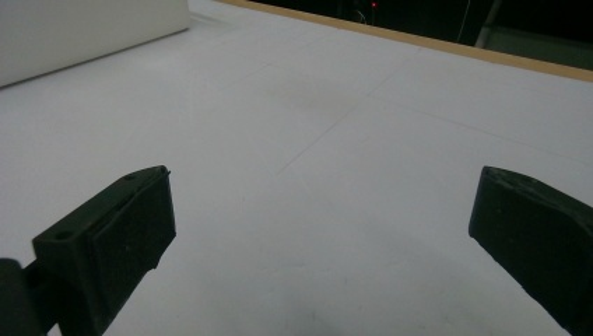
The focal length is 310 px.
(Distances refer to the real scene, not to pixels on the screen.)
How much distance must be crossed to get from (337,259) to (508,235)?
89 mm

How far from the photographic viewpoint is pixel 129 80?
0.309 m

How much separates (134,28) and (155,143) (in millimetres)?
219

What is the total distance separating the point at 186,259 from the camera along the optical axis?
0.513 feet

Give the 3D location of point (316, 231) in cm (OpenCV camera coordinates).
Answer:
(1.2, 3.6, 16.9)

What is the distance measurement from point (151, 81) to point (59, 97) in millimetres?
82

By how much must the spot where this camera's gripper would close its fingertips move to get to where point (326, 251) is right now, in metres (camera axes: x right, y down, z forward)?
(0.007, 0.037, 0.048)

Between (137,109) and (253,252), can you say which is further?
(137,109)

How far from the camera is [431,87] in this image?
295 millimetres

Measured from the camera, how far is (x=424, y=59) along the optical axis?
34.6 centimetres

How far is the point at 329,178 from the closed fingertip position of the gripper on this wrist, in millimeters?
89

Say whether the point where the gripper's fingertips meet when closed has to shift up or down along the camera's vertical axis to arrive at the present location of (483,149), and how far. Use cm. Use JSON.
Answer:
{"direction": "up", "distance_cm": 2.0}

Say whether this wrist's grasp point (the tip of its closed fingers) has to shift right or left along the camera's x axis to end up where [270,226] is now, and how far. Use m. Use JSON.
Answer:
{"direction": "left", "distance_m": 0.023}

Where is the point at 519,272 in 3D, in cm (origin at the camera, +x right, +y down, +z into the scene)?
(5.8, 2.7, 7.8)

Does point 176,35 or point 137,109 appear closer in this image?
point 137,109

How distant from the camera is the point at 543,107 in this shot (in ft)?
0.875

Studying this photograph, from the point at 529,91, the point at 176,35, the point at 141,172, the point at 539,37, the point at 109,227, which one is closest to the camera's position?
the point at 109,227

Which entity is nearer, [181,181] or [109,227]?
[109,227]

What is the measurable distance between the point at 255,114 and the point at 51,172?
0.152 metres

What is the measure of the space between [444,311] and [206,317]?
10.7cm

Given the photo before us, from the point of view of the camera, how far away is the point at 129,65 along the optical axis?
0.337m

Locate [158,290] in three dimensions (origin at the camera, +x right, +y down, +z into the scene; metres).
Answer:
(-0.065, 0.058, 0.144)

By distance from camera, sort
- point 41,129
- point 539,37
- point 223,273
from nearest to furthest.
1. point 223,273
2. point 41,129
3. point 539,37

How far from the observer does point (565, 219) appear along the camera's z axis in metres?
0.066

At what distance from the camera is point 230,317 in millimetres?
135

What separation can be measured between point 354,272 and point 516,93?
0.255 meters

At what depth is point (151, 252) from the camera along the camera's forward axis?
0.077 m
